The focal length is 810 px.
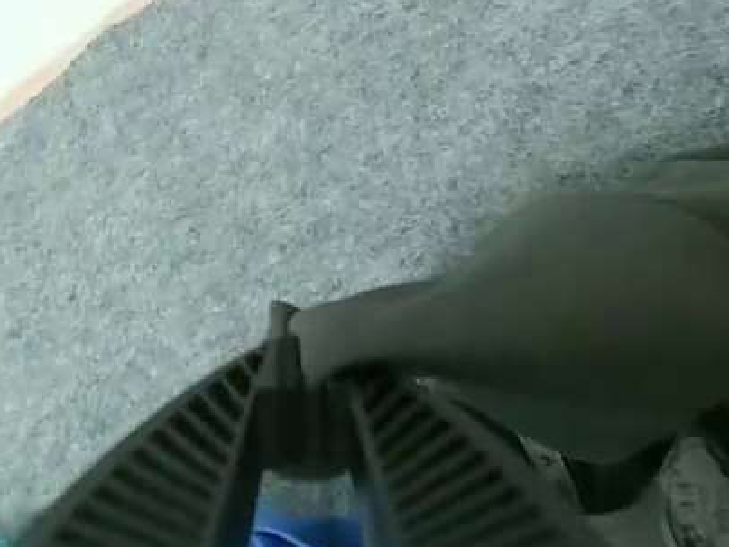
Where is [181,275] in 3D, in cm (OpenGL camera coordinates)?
(-7.9, -0.1, -35.2)

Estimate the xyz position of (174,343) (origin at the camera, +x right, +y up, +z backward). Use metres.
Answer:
(-0.080, -0.029, -0.343)

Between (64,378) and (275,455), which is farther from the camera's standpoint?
(64,378)

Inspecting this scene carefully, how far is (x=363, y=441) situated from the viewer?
0.107 meters

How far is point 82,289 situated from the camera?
0.376 meters

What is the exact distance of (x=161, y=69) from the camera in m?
0.393

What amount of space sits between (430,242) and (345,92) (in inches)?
3.20

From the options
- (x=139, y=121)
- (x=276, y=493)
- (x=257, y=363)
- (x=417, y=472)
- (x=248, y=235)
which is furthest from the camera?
(x=139, y=121)

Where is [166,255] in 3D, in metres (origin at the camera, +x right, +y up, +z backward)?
(-0.087, 0.008, -0.359)

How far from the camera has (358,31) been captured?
34.6 cm

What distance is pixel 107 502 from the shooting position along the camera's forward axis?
0.308 feet

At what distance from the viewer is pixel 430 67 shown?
1.065ft

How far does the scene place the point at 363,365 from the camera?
0.125 metres

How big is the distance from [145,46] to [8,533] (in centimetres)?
23.4

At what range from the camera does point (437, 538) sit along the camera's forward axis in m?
0.089

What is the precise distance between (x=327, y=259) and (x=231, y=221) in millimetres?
53

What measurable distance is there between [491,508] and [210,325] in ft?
0.842

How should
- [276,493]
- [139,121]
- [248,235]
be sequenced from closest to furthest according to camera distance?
1. [276,493]
2. [248,235]
3. [139,121]

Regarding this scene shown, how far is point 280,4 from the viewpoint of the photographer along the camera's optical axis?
37.0cm

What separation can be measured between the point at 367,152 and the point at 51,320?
0.560 feet

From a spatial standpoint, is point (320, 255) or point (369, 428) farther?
point (320, 255)

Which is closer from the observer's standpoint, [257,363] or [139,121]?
[257,363]

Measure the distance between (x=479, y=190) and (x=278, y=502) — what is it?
13.5 centimetres
